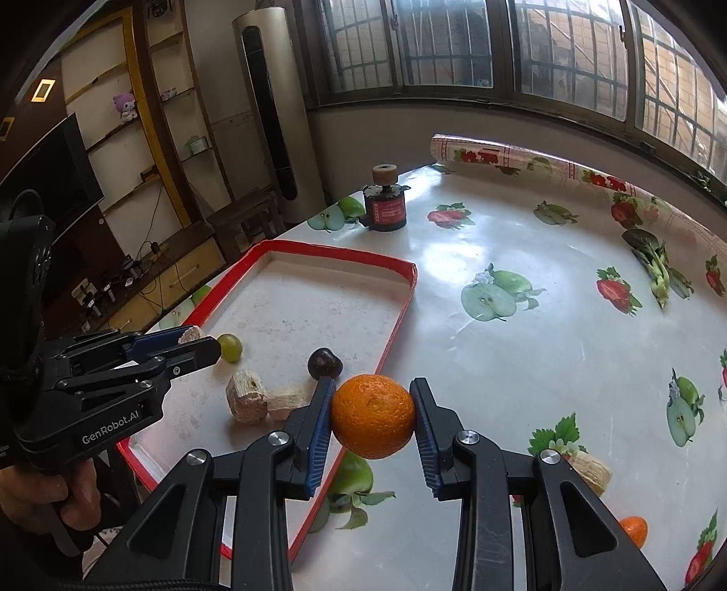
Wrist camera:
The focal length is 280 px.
- What's the depth to the surface at (163, 311) (m)? A rough figure will do.
- 1.4 m.
- Let me know the depth of the surface at (210, 236). Give it in m. A rough figure will do.
- 1.5 m.
- Assess if the surface at (495, 173) is at a larger distance from the camera than the surface at (492, 269). Return a boolean.
- True
